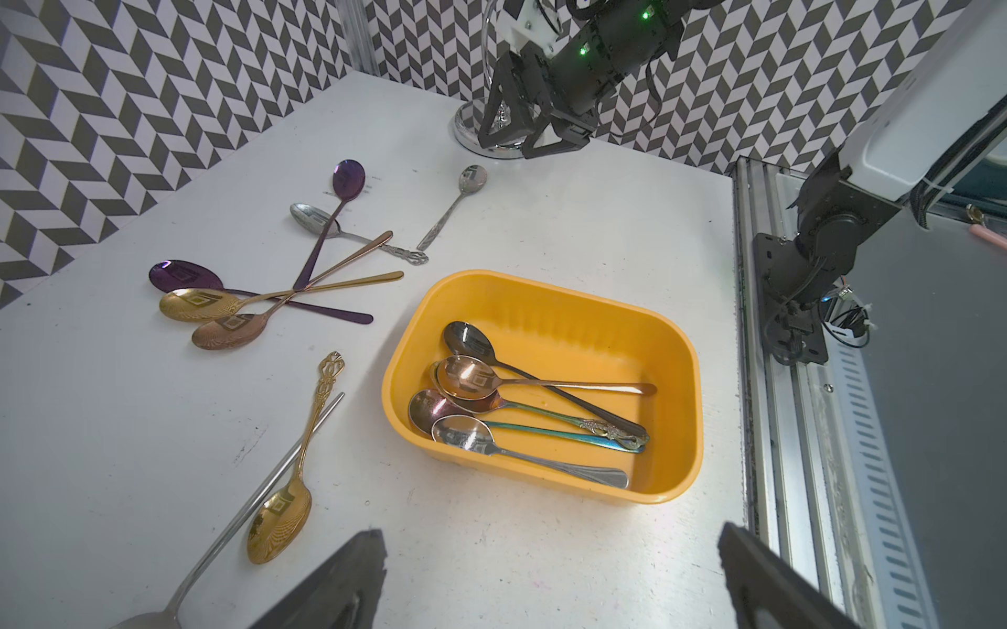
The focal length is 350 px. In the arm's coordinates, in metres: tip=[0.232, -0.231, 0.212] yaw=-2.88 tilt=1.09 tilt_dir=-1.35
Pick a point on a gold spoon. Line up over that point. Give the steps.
Gold spoon: at (281, 518)
Going straight down, the gripper lands at: (509, 578)
Gap right in the image ≈ -0.164 m
Gap up in the image ≈ 0.032 m
Image right, in the arm's axes = (cos(yaw), sin(yaw)) = (cos(-2.88), sin(-2.88)) = (-0.966, -0.259)
Image up, in the arm's axes = (-sin(yaw), cos(yaw)) = (0.259, -0.966)
Move = gap right × image right + gap up × image up = -0.164 × (-0.966, -0.259) + 0.032 × (0.259, -0.966) = (0.167, 0.012) m
New position = tip + move = (0.232, -0.231) + (0.167, 0.012) = (0.399, -0.219) m
Distance to move = √(0.167² + 0.012²) = 0.167 m
Already lined up (within 0.02 m)? 0.167 ≥ 0.02, so no
